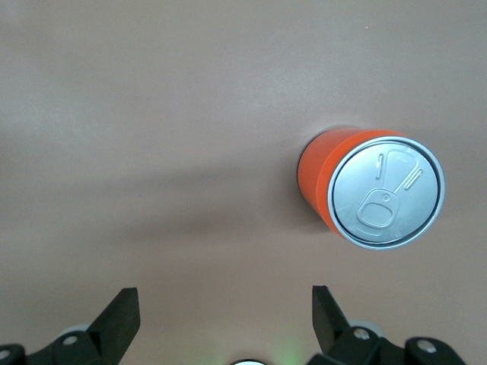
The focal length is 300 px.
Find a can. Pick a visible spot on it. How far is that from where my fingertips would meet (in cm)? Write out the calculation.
Where the fingertips would meet: pixel (226, 290), depth ~ 16.4 cm
Can: pixel (373, 182), depth ~ 41.6 cm
Ahead = object depth - fingertip depth = 41.6 - 16.4 = 25.2 cm
Right of the fingertips ~ 19.2 cm
Down from the fingertips ~ -6.1 cm
Straight-line distance = sqrt(ahead**2 + right**2 + down**2) = sqrt(25.2**2 + 19.2**2 + (-6.1)**2) = 32.3 cm
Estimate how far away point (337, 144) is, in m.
0.452
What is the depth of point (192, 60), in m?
0.578
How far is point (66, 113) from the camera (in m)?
0.605
